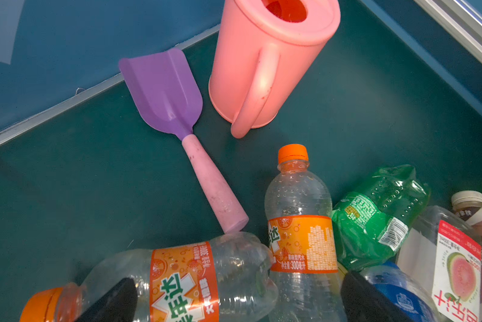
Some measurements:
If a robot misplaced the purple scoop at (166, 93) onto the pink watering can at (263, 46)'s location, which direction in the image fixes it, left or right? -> left
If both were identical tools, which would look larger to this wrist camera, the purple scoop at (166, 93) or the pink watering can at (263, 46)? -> the pink watering can
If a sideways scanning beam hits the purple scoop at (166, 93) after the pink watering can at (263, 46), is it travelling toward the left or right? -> left
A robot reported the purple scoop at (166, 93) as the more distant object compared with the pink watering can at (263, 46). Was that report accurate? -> yes
